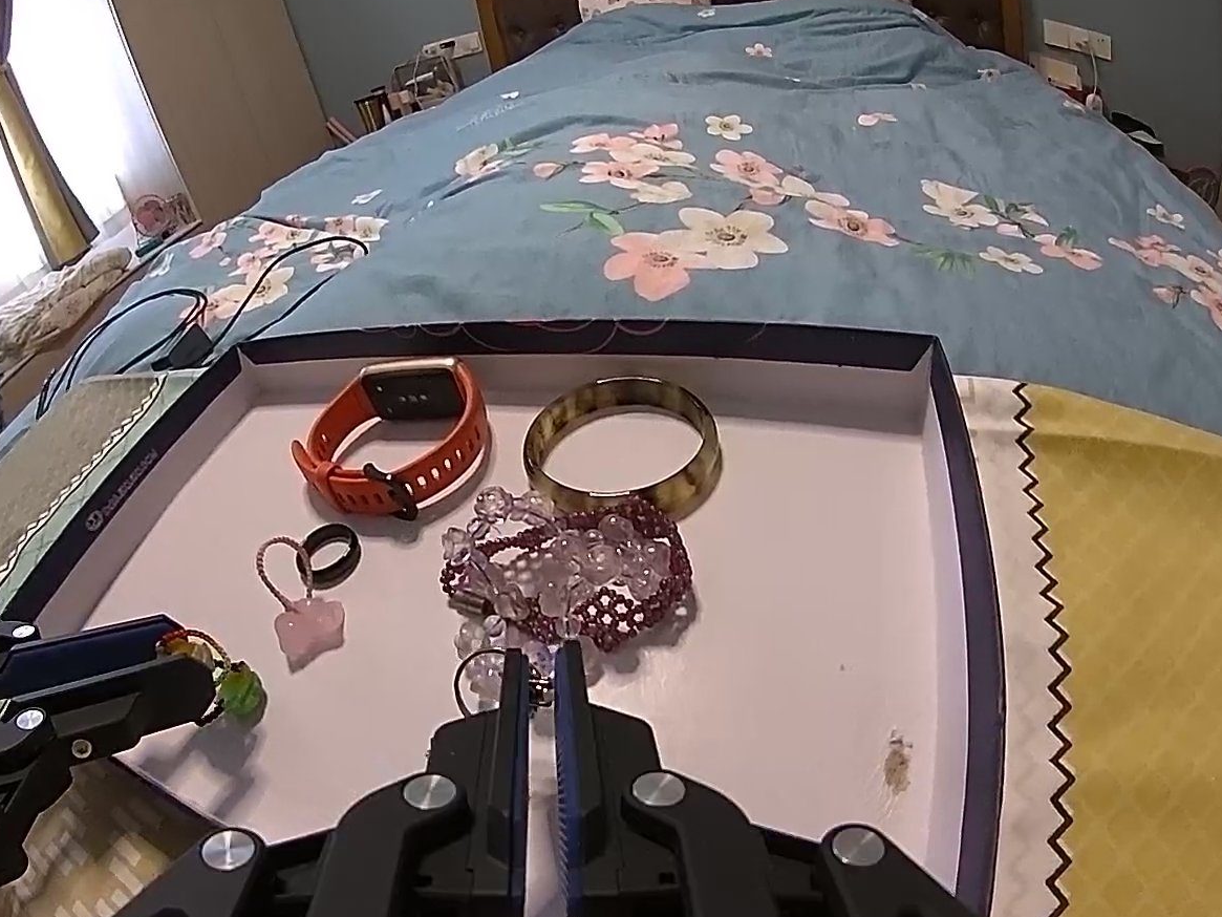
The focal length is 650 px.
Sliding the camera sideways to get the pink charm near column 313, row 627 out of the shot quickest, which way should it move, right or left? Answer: right
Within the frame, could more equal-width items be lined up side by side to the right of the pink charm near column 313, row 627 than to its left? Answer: yes
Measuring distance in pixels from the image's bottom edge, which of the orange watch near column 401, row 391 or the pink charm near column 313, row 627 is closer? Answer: the pink charm
